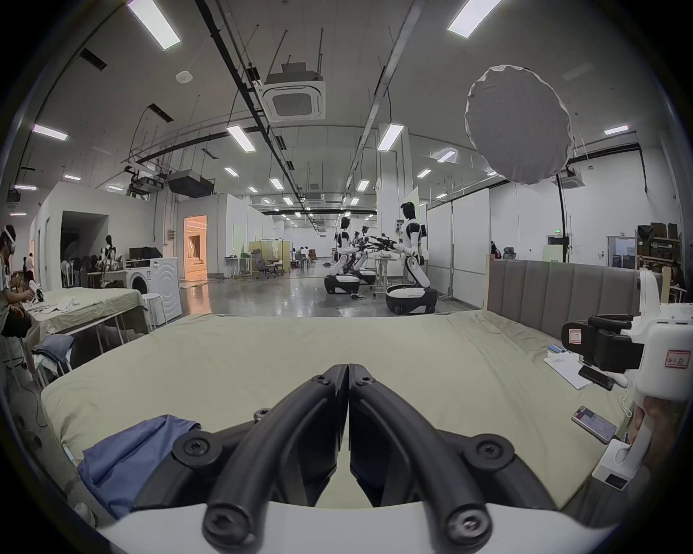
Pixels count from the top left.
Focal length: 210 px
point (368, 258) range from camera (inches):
199.4
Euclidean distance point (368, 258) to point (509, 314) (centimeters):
420.3
